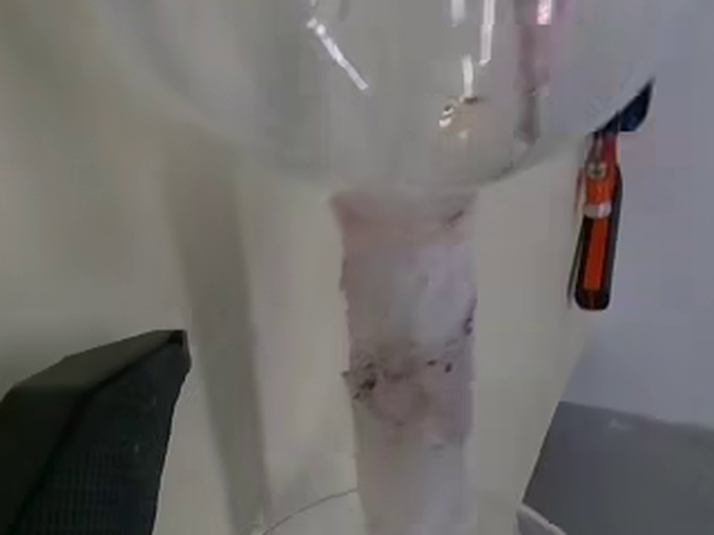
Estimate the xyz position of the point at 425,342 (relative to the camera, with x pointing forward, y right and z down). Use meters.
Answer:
(0.092, 0.007, 0.008)

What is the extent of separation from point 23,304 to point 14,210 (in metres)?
0.010

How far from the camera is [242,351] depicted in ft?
0.451

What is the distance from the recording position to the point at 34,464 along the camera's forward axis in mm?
67

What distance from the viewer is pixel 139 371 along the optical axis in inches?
3.38

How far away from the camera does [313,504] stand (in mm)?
166

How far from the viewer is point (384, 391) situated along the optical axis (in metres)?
0.089

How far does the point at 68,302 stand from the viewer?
0.328 ft

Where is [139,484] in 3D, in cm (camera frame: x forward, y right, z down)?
(8.7, -2.1, 2.2)

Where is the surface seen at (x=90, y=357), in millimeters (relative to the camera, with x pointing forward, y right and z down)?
(85, -25, 9)

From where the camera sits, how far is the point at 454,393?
92mm

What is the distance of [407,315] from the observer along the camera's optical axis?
0.091m

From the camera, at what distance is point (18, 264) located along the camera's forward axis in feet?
0.306
